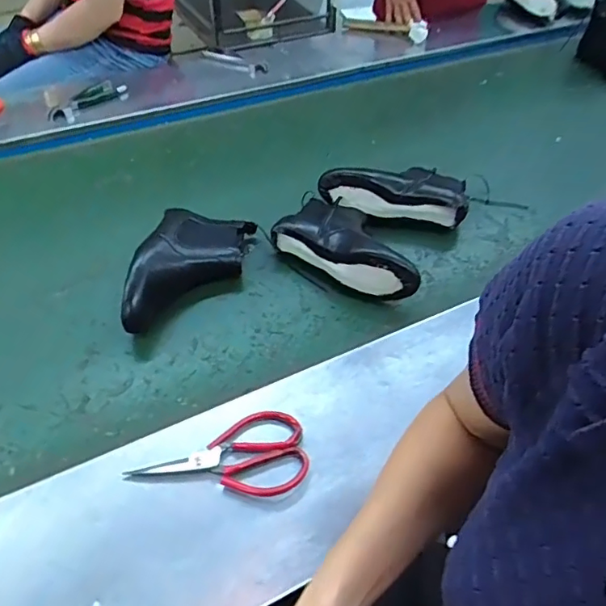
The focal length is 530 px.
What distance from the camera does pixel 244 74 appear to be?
1.292 m

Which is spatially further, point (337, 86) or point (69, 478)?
point (337, 86)

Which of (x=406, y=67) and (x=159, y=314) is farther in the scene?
(x=406, y=67)

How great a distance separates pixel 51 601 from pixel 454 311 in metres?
0.598

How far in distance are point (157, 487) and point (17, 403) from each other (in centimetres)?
25.0

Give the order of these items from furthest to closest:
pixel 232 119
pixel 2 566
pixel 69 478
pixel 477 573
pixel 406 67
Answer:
1. pixel 406 67
2. pixel 232 119
3. pixel 69 478
4. pixel 2 566
5. pixel 477 573

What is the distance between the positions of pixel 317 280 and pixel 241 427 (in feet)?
1.019

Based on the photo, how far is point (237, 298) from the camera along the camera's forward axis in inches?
32.55

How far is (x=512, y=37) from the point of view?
146.8 centimetres

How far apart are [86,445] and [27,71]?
1023 millimetres

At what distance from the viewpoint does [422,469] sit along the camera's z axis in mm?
396

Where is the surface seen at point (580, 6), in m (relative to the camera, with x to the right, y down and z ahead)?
(0.787, -0.842, 1.503)

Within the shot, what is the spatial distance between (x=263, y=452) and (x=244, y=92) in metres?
0.947

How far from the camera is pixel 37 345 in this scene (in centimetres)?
77.1

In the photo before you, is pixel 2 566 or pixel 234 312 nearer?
pixel 2 566

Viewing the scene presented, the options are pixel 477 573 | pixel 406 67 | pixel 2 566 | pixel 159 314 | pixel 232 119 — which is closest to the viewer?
pixel 477 573

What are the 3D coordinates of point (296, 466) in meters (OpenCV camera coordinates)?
(-0.007, 0.187, 0.605)

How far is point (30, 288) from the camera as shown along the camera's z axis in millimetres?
837

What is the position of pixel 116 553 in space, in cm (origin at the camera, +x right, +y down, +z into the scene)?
(-19.4, 26.0, 55.1)

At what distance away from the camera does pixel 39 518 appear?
564 mm

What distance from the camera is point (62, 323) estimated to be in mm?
800

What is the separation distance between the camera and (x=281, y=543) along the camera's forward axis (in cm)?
55.8

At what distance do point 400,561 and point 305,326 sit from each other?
0.452 m
